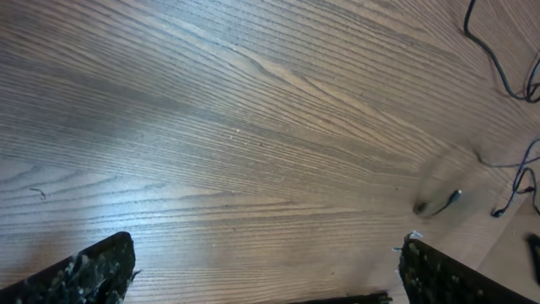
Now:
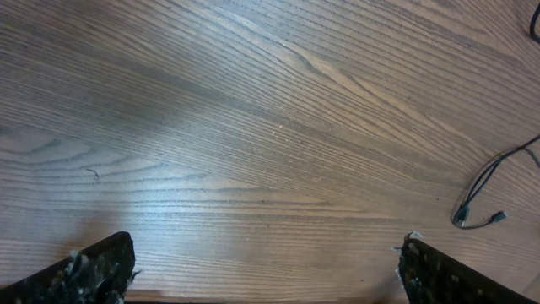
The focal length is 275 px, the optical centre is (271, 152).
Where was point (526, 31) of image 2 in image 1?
[461, 29]
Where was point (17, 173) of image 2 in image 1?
out of view
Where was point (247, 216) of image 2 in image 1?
[212, 222]
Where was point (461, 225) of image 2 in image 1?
[421, 212]
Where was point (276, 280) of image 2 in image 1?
[247, 283]
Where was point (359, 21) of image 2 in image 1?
[306, 23]
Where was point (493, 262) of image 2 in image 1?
[451, 242]
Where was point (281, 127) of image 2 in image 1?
[238, 130]
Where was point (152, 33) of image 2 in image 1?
[92, 42]
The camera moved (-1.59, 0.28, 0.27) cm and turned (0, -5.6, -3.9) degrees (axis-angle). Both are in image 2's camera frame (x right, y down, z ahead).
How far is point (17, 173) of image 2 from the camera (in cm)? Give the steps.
Same point in image 1: out of view, so can't triangulate
Depth: about 25.1 cm
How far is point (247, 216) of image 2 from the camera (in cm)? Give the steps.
Same point in image 1: (212, 222)
Lens distortion: small
Without the rotation = (212, 222) rotated by (0, 5.6, 3.9) degrees = (235, 218)
Shift in x = 235 - 247 = -12 px
Pixels from centre = 235 - 271 = -36 px
Depth = (focal length * move right - pixels from centre * move ahead) / shift = (275 * (-1.59) - (-36) * 0.27) / (-12) = (-437.25 - (-9.72)) / (-12) = -427.53 / (-12) = 35.6 cm
